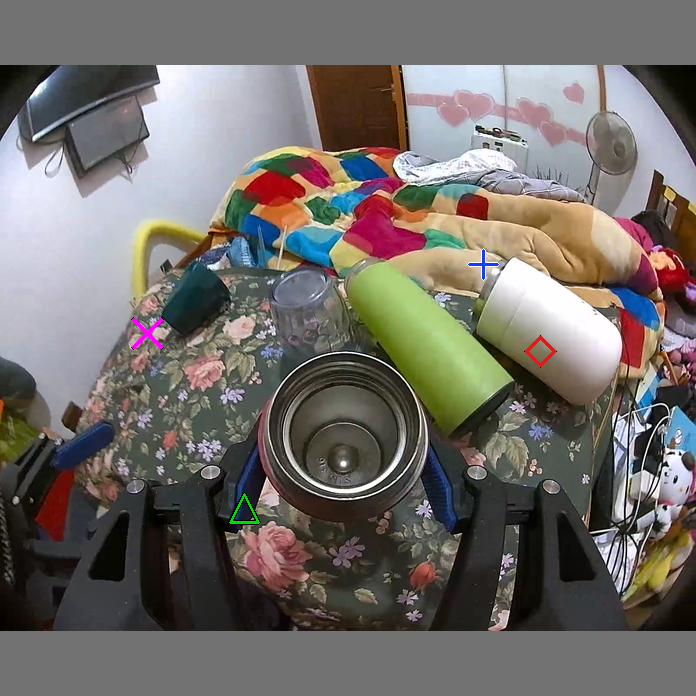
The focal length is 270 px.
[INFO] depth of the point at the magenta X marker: 42.7cm.
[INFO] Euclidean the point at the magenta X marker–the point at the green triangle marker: 50.4cm.
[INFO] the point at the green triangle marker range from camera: 7.0cm.
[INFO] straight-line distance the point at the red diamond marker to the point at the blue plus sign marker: 33.3cm.
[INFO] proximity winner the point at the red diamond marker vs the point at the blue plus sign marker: The point at the red diamond marker.
